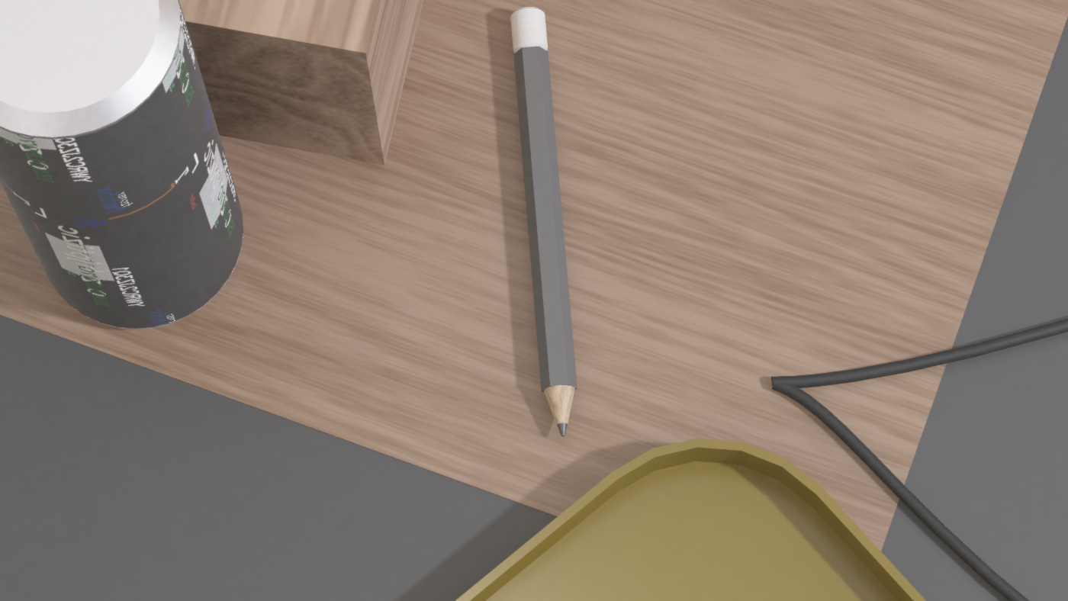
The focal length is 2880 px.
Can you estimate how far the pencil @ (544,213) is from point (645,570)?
about 9.7 cm
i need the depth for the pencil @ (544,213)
about 74.3 cm
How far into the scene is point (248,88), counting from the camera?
about 72.7 cm
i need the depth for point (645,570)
about 71.7 cm
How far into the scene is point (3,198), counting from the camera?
about 75.6 cm
